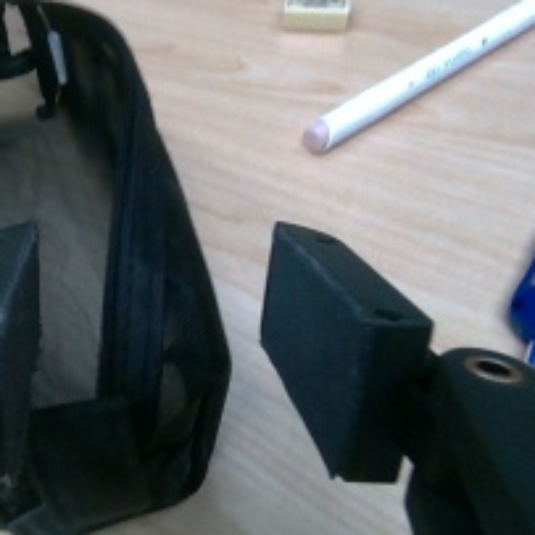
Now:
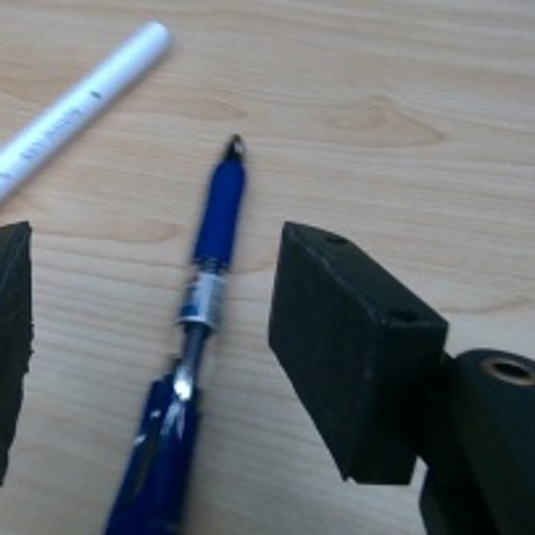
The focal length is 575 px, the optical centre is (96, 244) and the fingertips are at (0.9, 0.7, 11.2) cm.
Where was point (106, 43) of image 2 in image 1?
[479, 11]
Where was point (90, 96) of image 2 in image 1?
[481, 42]
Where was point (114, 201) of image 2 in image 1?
[497, 117]
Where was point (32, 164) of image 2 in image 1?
[429, 83]
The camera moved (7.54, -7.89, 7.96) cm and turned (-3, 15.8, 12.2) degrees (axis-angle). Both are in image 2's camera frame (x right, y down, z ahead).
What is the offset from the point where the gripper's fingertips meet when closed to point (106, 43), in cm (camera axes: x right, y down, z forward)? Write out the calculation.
In image 1: (479, 11)
Lens distortion: small
Corrected for the turn = (479, 11) rotated by (3, -15.8, -12.2) degrees = (236, -48)
Disparity in x = 236 - 106 = 130 px
Pixels from centre = 236 - 96 = 140 px
Depth = (focal length * move right - pixels from centre * move ahead) / disparity = (575 * 7.54 - 140 * 7.96) / 130 = (4335.5 - 1114.4) / 130 = 3221.1 / 130 = 24.8 cm
Right of the camera = (x - centre x) * depth / focal length = (106 - 96) * 24.8 / 575 = 0.4 cm
Down from the camera = (y - centre y) * depth / focal length = (43 - 244) * 24.8 / 575 = -8.7 cm
From the fingertips = (right, down, depth) - fingertips = (0.4, -8.7, 24.8) - (0.9, 0.7, 11.2) = (-0.5, -9.4, 13.6) cm
Between the fingers? no
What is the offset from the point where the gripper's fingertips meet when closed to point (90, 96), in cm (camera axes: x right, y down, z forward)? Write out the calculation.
In image 1: (481, 42)
Lens distortion: small
Corrected for the turn = (481, 42) rotated by (3, -15.8, -12.2) degrees = (243, -20)
Disparity in x = 243 - 90 = 153 px
Pixels from centre = 243 - 96 = 147 px
Depth = (focal length * move right - pixels from centre * move ahead) / disparity = (575 * 7.54 - 147 * 7.96) / 153 = (4335.5 - 1170.12) / 153 = 3165.38 / 153 = 20.7 cm
Right of the camera = (x - centre x) * depth / focal length = (90 - 96) * 20.7 / 575 = -0.2 cm
Down from the camera = (y - centre y) * depth / focal length = (96 - 244) * 20.7 / 575 = -5.3 cm
From the fingertips = (right, down, depth) - fingertips = (-0.2, -5.3, 20.7) - (0.9, 0.7, 11.2) = (-1.1, -6.0, 9.5) cm
Between the fingers? no
